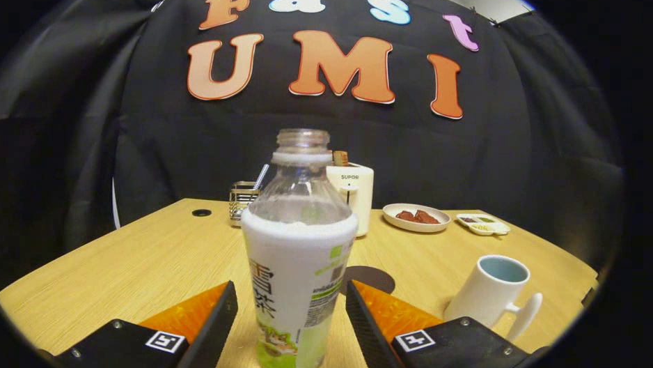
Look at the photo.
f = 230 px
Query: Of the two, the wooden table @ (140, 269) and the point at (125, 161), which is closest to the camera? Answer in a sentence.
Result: Depth-wise, of the wooden table @ (140, 269) and the point at (125, 161), the nearer is the wooden table @ (140, 269).
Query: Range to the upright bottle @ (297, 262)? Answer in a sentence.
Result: The upright bottle @ (297, 262) has a depth from the camera of 0.09 m.
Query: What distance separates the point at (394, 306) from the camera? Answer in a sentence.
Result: The point at (394, 306) sits 0.11 m from the camera.
